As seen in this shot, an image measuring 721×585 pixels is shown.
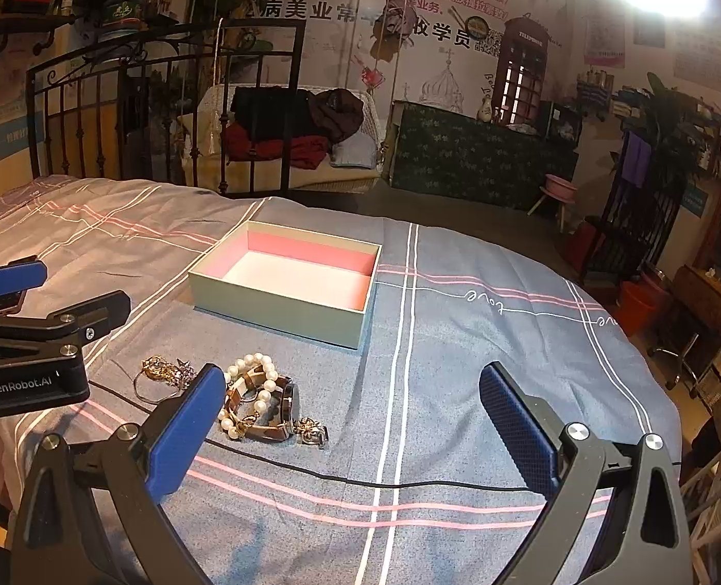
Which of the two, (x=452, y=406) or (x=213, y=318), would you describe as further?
(x=213, y=318)

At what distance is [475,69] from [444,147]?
3.270 feet

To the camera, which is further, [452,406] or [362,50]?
[362,50]

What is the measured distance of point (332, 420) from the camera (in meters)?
0.25

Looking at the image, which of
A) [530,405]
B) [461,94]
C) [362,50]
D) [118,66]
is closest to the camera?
[530,405]

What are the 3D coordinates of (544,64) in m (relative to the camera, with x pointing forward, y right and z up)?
(2.175, 1.908, 2.273)

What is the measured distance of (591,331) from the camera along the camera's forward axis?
1.315 feet

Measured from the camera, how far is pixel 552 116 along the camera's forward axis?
7.601 feet

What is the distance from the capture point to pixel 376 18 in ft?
6.43

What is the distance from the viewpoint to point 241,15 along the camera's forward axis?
1.47 metres

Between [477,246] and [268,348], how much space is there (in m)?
0.43

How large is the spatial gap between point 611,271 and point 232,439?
238.3 cm

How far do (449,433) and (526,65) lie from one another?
3.44m

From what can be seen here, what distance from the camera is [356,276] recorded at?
0.44m

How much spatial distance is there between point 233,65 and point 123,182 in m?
1.90

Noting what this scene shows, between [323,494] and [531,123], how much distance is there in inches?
137.10

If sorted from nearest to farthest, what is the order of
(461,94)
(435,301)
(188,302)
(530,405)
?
(530,405), (188,302), (435,301), (461,94)

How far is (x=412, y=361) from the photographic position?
0.32 metres

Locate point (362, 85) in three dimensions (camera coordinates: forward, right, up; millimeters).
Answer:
(2332, 34, 1799)

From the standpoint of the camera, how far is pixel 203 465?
182mm

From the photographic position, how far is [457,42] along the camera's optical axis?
2.14m

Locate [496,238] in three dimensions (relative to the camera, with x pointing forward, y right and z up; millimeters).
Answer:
(2018, 936, 358)

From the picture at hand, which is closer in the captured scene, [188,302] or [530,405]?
[530,405]
